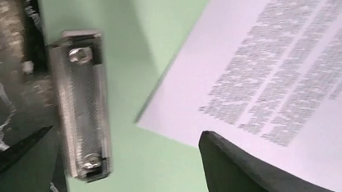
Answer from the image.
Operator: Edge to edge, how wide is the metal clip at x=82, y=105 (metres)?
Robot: around 0.029 metres
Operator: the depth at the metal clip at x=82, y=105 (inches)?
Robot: around 7.5 inches
